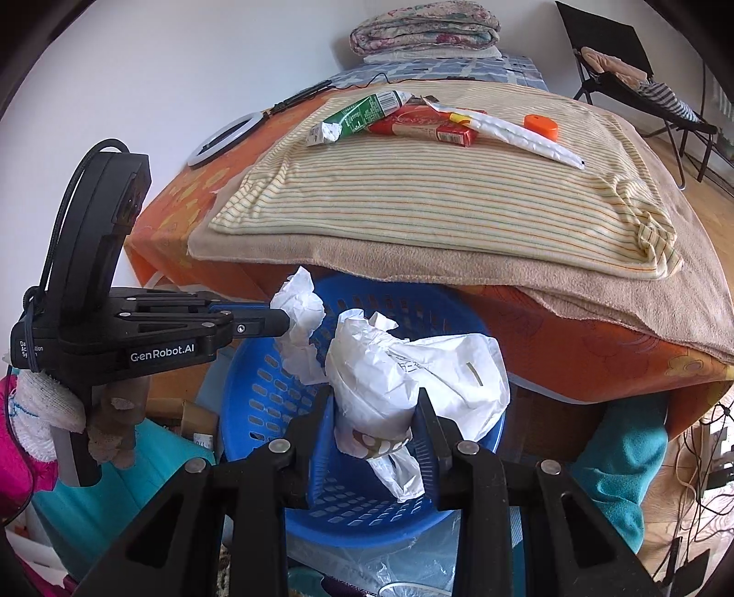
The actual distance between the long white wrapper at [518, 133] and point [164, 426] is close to 816 mm.
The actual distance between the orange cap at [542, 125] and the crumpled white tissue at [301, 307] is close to 342 mm.
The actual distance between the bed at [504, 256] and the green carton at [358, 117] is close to 254 mm.
